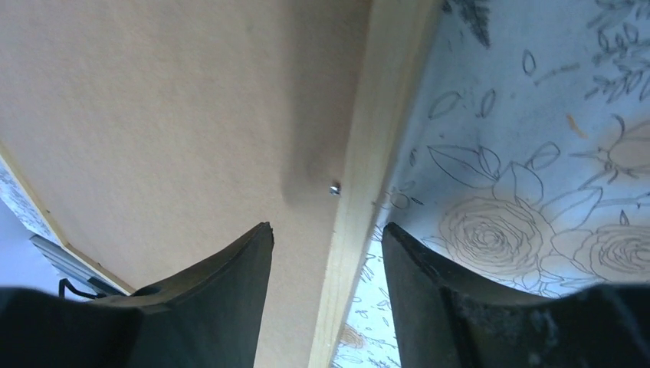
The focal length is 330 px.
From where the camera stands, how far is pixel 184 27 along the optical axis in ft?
0.443

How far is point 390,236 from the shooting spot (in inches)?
5.02

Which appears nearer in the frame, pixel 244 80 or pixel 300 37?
pixel 300 37

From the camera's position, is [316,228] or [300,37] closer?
[300,37]

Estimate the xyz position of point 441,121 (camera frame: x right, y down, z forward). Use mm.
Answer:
(38, -22, 112)

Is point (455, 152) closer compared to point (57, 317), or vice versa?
point (57, 317)

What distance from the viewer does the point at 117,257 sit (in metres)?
0.385

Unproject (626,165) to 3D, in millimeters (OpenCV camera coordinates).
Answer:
(84, -6, 93)

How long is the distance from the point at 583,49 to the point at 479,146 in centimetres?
3.7

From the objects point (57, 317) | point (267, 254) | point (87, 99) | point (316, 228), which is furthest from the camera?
point (87, 99)

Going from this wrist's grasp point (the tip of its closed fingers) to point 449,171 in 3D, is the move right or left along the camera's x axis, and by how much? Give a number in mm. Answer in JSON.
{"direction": "right", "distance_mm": 45}

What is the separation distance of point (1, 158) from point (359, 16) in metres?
0.450

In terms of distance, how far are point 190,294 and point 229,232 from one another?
150 millimetres

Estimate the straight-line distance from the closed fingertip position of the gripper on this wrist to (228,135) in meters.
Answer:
0.065

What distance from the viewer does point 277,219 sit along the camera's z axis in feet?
0.595

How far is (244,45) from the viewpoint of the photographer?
0.126 meters

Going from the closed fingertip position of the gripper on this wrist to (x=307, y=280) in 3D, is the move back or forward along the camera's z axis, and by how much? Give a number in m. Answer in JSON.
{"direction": "forward", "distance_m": 0.054}

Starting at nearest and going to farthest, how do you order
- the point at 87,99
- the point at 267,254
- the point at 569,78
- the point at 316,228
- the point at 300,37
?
the point at 569,78, the point at 300,37, the point at 267,254, the point at 316,228, the point at 87,99

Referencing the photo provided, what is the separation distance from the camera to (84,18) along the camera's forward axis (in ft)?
0.534

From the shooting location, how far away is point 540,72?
0.296ft

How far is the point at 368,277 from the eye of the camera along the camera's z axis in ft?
0.593

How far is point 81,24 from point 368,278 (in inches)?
7.83

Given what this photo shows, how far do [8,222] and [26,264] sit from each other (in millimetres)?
94

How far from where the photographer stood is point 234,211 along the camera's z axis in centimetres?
19.8

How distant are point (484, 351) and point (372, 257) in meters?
0.114

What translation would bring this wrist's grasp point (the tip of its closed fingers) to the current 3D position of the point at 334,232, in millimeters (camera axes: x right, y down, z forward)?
(4, 4, 13)

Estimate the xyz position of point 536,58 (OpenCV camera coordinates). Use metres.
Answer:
(0.057, -0.035, 0.089)
